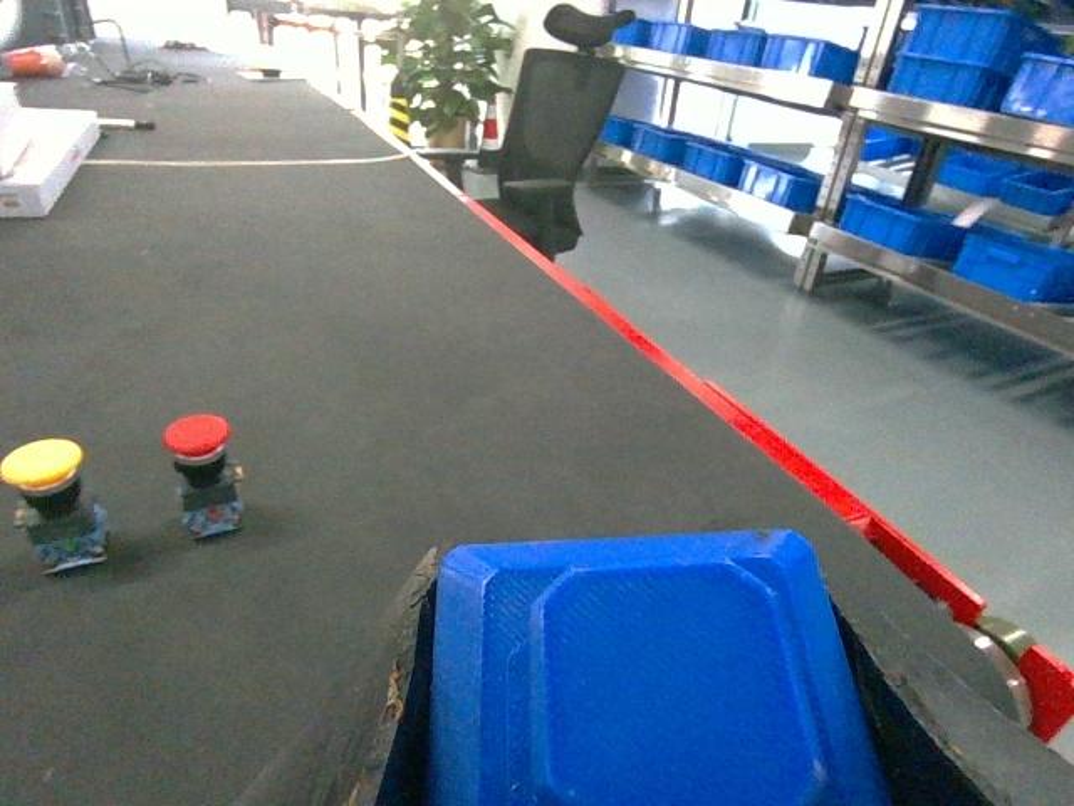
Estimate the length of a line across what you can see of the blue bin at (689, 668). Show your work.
Actual span ≈ 4.6 cm
Opposite edges: (433, 668), (848, 668)
Apparent span = 848 − 433 = 415 px
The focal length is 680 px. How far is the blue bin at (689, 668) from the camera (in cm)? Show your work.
Distance from the camera = focal length × actual span / apparent span = 680 × 4.6 / 415 = 7.5 cm
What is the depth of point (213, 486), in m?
0.431
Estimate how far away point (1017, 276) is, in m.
2.431
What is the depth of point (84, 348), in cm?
64.8
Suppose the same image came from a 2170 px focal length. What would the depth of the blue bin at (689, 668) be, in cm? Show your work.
Distance from the camera = focal length × actual span / apparent span = 2170 × 4.6 / 415 = 24.1 cm
